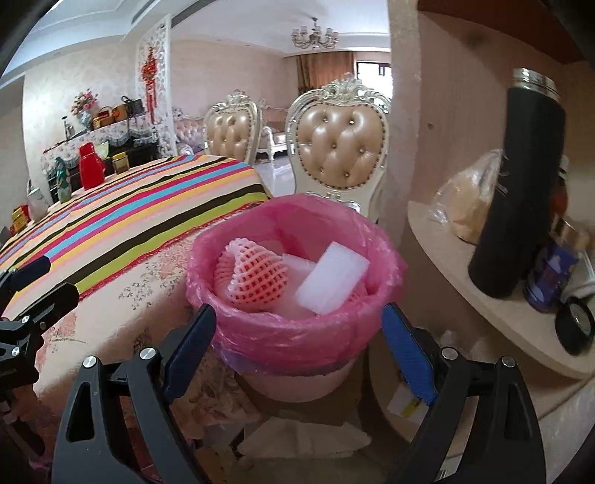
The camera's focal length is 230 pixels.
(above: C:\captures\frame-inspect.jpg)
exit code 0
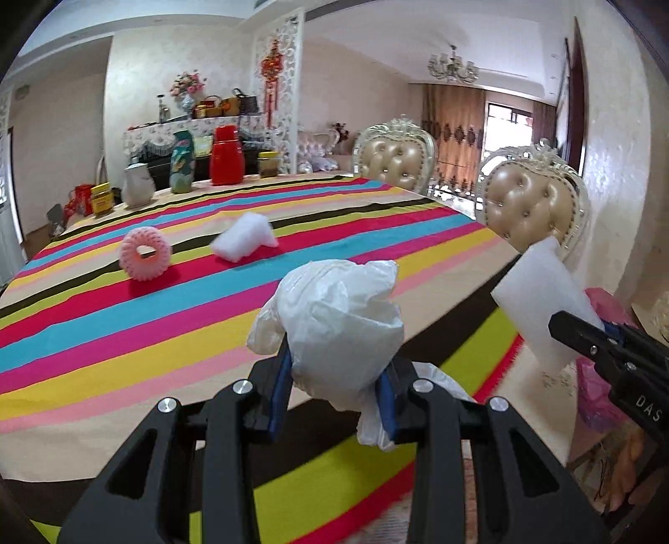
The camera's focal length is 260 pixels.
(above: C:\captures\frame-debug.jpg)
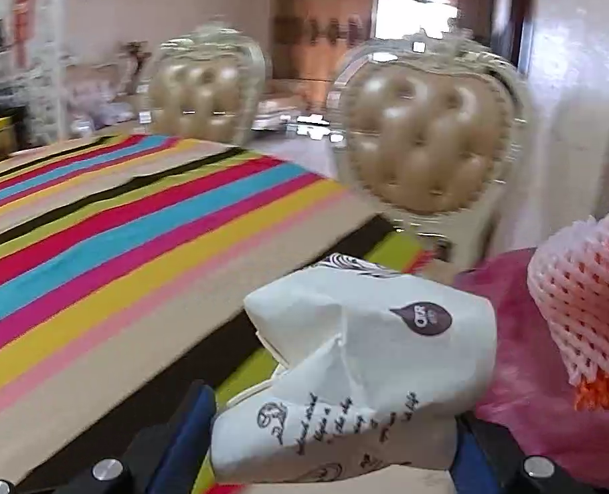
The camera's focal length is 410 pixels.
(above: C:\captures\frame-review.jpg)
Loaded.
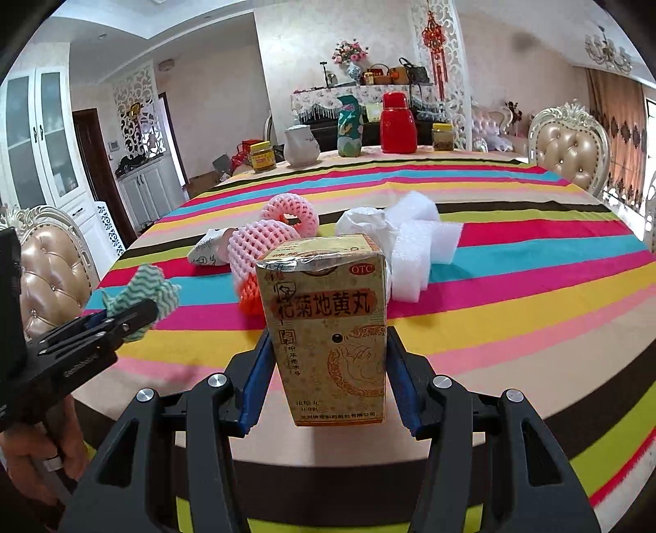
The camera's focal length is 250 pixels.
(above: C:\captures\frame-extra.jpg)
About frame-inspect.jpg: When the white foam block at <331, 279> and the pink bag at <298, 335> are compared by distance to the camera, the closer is the pink bag.
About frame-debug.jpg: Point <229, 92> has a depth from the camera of two hundred twenty-eight centimetres.
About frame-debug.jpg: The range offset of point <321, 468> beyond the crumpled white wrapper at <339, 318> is four centimetres.
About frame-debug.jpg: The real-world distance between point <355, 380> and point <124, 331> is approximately twenty-eight centimetres.
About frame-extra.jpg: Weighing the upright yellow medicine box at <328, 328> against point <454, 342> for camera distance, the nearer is the upright yellow medicine box at <328, 328>.
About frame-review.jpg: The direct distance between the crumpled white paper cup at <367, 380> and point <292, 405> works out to two centimetres.
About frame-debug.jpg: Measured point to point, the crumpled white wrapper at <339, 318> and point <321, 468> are twelve centimetres apart.
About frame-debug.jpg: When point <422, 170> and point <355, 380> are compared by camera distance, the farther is point <422, 170>.
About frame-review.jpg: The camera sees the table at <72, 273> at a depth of thirty-seven centimetres.
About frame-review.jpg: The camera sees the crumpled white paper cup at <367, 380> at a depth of nine centimetres.
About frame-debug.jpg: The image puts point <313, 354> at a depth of nine centimetres.
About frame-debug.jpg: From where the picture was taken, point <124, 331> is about twenty-two centimetres away.
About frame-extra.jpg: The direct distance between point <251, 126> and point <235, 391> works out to three hundred ninety-five centimetres.
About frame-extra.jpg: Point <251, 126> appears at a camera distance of three hundred seventeen centimetres.
